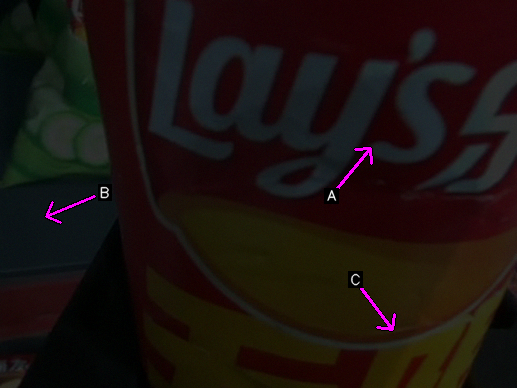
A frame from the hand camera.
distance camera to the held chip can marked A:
4.8 cm.
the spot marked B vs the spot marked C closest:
The spot marked C.
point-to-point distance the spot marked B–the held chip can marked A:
36.0 cm.
